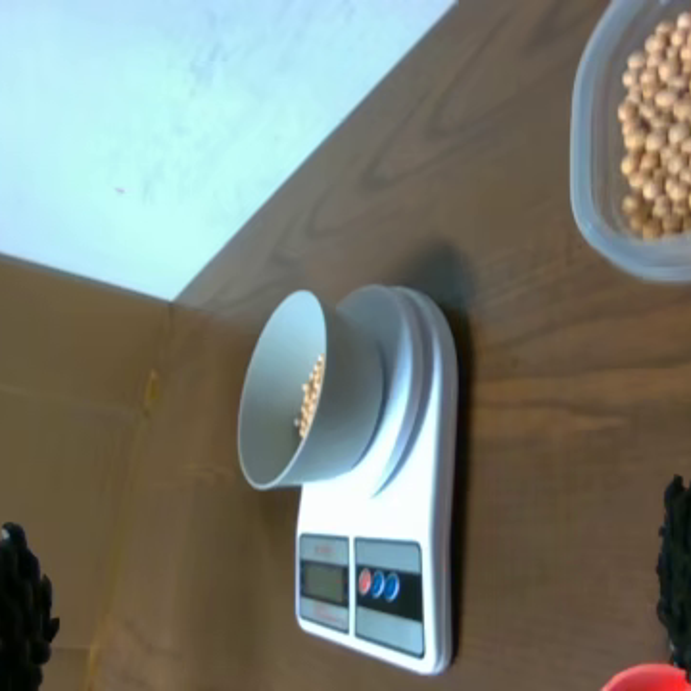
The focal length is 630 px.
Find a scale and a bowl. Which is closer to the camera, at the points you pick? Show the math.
Scale: at (377, 511), depth ≈ 36.0 cm
Bowl: at (308, 333), depth ≈ 41.7 cm
Comparison: 36.0 < 41.7
Closer to the camera: scale
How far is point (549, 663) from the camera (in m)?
0.260
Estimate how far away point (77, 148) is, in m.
0.746
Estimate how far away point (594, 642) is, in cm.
24.5
